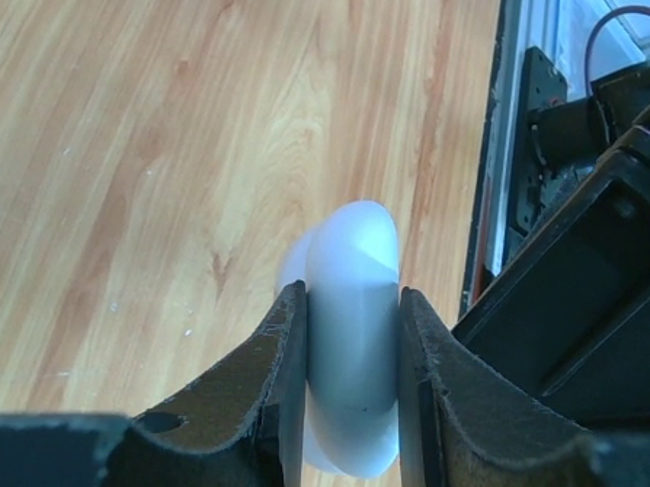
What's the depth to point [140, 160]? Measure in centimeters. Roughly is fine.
32

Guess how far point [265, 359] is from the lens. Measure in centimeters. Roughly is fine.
10

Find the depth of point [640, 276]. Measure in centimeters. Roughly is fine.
13

